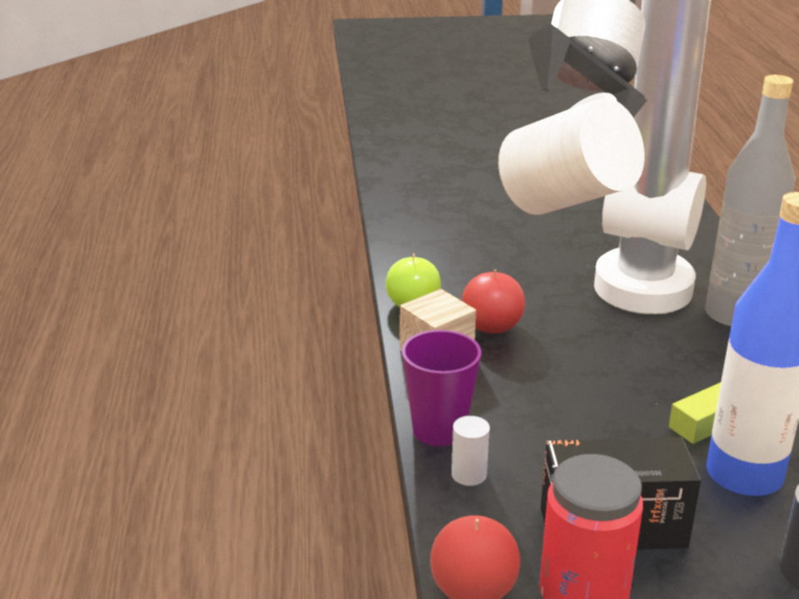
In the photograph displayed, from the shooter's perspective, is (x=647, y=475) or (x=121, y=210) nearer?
(x=647, y=475)

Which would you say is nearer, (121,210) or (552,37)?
(552,37)

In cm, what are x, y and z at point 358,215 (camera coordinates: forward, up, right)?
(312.3, 23.5, -11.5)

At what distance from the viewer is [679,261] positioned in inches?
56.58

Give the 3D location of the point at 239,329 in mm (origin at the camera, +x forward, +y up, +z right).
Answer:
(2598, -70, -371)

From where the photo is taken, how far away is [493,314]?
1310 millimetres

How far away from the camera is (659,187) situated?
4.344 ft

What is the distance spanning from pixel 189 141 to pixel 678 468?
280.9 centimetres

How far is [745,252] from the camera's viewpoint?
4.319 feet

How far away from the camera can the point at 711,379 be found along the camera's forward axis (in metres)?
1.268

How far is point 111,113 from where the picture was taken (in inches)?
148.99

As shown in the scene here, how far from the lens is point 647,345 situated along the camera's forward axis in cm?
132.9

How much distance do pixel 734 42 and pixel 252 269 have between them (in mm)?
2575

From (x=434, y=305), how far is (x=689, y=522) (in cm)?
40.2

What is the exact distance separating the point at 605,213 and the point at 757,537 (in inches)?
18.23

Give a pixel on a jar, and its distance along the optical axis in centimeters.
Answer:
(591, 529), 89.4 centimeters

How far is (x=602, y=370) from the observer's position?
1283 mm

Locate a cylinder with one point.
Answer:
[470,450]

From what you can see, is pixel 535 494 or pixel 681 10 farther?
pixel 681 10
